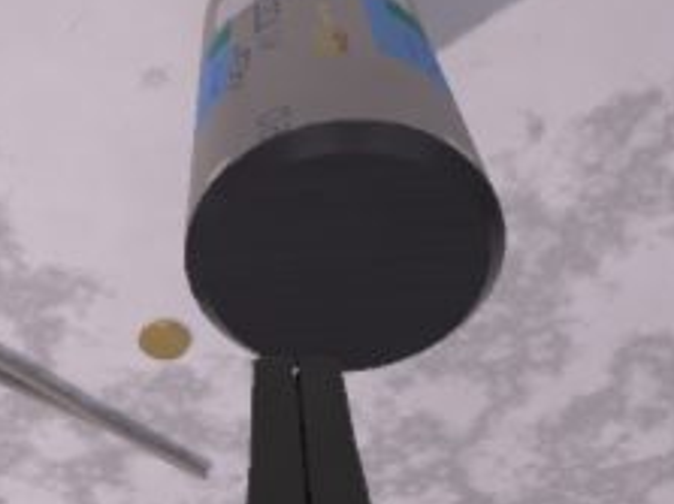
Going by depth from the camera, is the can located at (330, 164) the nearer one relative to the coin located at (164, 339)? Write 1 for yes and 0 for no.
1
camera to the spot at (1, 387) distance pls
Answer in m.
0.357 meters.
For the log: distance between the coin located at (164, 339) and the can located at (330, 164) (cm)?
20.8 centimeters.
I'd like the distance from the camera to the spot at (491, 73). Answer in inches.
11.2 inches.
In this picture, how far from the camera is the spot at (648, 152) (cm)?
31.1 centimeters.
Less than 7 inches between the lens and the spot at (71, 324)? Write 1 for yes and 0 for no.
0
